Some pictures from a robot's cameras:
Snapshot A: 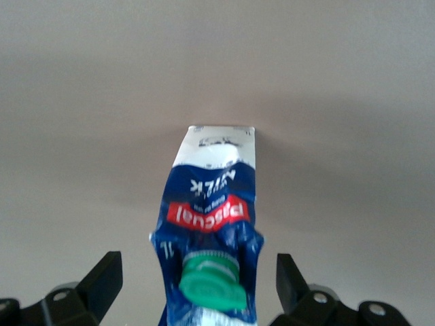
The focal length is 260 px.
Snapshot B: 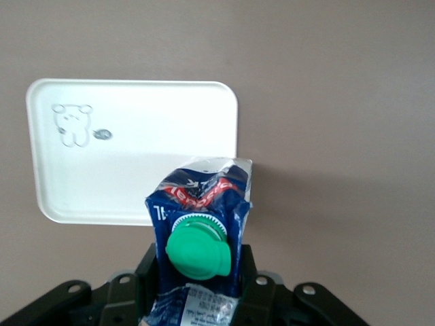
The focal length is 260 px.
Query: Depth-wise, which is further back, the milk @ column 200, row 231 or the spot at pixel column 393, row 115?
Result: the spot at pixel column 393, row 115
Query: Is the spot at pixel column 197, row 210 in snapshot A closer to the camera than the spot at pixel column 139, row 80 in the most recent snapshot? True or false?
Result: true
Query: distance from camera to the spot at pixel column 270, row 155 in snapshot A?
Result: 30.8 cm
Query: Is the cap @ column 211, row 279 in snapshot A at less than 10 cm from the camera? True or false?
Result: false
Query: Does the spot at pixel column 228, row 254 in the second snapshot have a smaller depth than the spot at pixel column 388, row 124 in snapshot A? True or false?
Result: true
